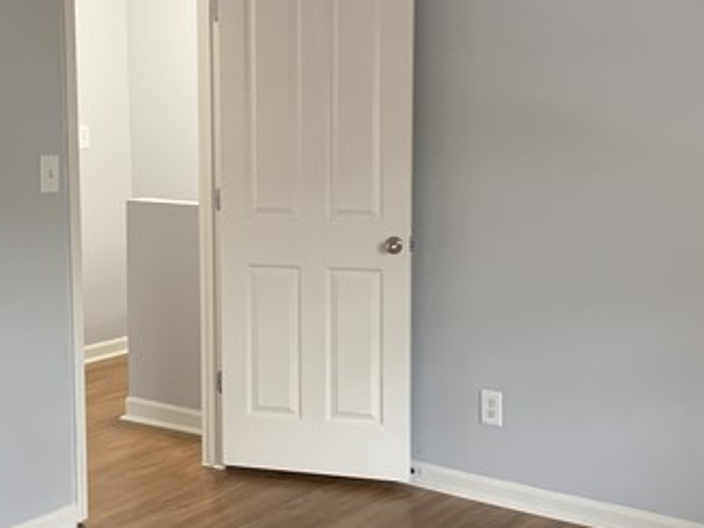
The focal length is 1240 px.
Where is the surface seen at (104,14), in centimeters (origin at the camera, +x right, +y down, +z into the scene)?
(-136, -137, 669)

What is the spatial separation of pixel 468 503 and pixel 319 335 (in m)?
0.85

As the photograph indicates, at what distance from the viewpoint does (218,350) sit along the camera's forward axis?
5008 millimetres

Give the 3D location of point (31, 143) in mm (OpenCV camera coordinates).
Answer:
(-1069, -402, 4052)

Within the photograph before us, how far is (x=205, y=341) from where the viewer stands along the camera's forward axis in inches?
199

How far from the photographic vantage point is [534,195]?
14.7ft

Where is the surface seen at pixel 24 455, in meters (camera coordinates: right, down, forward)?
(-1.12, 0.65, 4.16)

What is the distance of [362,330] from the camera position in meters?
4.79

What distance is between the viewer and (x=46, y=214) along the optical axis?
13.6ft

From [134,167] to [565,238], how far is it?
10.2 ft

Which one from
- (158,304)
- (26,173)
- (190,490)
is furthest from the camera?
(158,304)

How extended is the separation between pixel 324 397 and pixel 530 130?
1314 millimetres

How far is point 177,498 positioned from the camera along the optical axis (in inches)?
185

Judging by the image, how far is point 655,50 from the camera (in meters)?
4.18

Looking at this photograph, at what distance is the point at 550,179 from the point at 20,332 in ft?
6.31

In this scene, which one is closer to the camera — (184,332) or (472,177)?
(472,177)

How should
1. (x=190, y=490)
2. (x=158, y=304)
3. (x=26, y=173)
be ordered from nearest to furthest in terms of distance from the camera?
(x=26, y=173) → (x=190, y=490) → (x=158, y=304)

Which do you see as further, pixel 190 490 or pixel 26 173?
pixel 190 490

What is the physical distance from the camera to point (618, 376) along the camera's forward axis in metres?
4.39

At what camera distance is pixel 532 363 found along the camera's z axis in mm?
4577

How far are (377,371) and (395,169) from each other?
2.57 feet

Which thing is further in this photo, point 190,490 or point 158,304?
point 158,304

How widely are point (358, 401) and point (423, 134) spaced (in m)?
1.06
